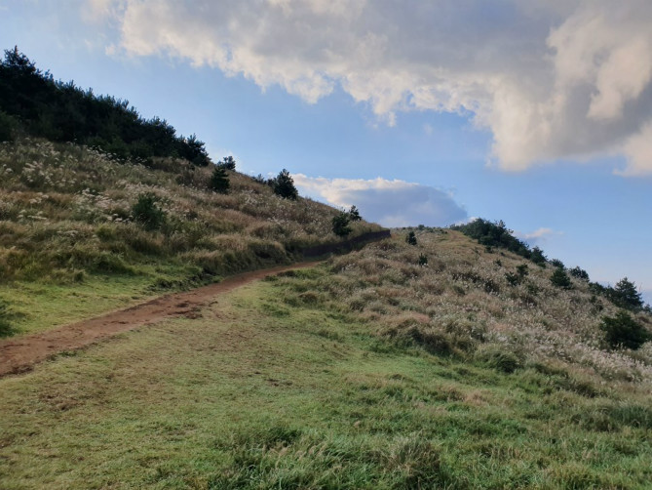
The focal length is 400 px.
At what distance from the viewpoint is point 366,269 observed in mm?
18815

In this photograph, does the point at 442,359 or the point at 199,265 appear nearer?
the point at 442,359

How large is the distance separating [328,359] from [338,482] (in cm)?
486

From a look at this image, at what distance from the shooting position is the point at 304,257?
66.7 ft

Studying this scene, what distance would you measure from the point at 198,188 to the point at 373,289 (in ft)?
47.2

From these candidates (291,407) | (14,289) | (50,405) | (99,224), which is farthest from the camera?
(99,224)

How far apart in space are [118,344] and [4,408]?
2.32 m

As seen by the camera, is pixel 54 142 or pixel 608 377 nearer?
pixel 608 377

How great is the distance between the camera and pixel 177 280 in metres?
11.7

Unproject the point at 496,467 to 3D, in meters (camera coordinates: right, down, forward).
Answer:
(1.96, 2.54, 4.56)

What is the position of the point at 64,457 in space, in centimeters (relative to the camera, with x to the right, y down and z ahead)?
(-242, 197, 369)

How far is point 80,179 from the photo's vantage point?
17.8 meters

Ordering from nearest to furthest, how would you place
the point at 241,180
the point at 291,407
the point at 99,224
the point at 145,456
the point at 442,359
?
the point at 145,456 → the point at 291,407 → the point at 442,359 → the point at 99,224 → the point at 241,180

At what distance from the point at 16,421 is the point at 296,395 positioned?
3.50m

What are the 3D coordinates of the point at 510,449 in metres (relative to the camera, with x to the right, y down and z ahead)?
(2.36, 2.61, 5.09)

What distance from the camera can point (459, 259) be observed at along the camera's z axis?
95.1 ft

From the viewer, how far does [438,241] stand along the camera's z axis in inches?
1722

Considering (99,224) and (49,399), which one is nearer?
(49,399)

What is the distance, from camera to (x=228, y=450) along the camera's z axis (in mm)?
4014

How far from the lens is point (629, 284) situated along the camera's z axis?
118 feet

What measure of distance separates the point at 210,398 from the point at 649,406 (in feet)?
27.2

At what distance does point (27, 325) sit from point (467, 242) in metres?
44.7

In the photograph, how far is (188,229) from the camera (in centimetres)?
1591
